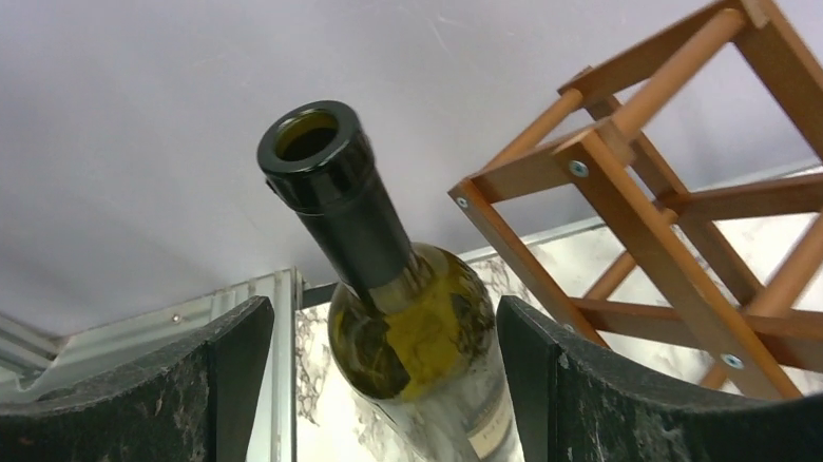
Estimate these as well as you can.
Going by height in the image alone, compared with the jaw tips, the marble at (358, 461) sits lower.
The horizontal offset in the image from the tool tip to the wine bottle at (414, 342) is 1.0 centimeters to the right.
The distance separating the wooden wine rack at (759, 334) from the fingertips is 15.0 centimeters.
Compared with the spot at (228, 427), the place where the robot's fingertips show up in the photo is higher.
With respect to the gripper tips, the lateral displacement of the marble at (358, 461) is 2.9 centimeters to the left.
